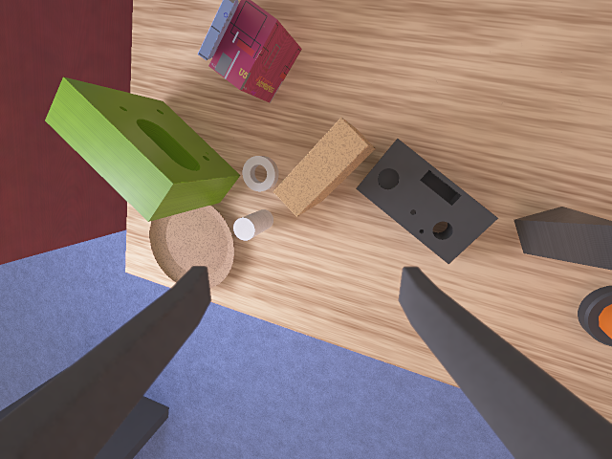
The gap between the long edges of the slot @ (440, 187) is 1.8 centimeters.
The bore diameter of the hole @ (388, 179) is 3.1 centimeters.
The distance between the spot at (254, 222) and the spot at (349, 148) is 21.2 centimeters.
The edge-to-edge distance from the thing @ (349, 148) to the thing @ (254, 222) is 8.8 centimeters.
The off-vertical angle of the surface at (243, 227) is 90 deg.
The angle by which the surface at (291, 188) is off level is 0 deg.
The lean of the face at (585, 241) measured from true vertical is 25 deg.
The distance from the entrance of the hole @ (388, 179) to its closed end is 1.3 centimeters.
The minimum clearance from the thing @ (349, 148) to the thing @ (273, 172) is 5.1 centimeters.
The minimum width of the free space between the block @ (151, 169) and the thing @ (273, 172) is 1.4 centimeters.
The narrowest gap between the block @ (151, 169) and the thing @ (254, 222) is 6.7 centimeters.
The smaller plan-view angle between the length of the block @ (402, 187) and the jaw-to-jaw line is 37 deg.
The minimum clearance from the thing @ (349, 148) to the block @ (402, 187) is 1.7 centimeters.
